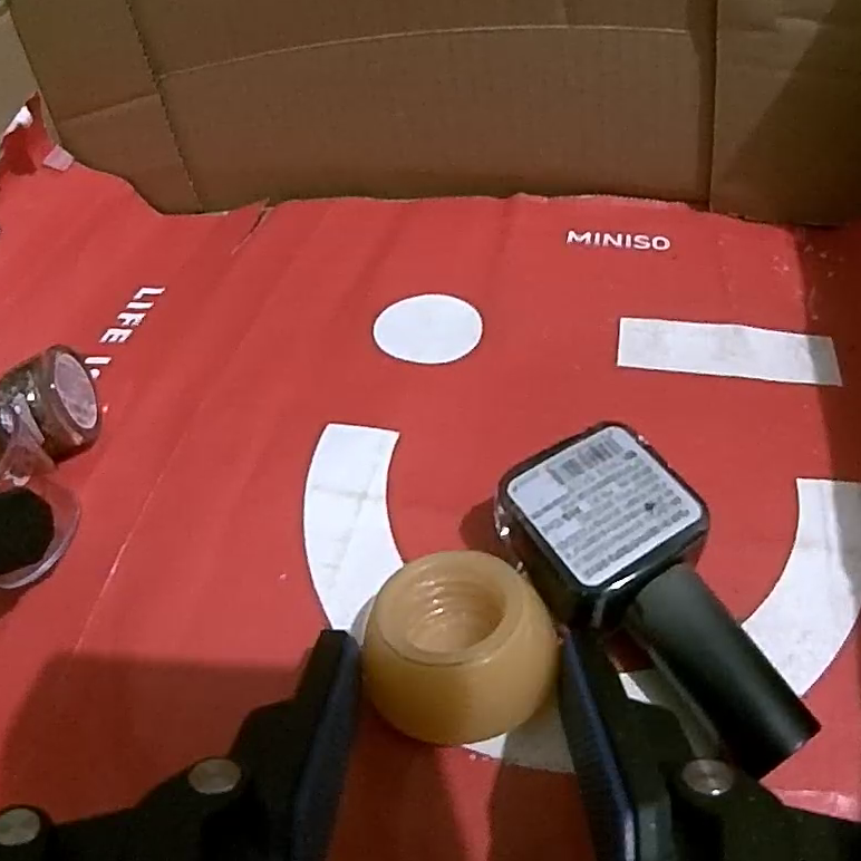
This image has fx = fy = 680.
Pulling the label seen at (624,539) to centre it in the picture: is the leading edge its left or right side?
Left.
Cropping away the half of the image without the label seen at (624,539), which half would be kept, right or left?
Right.
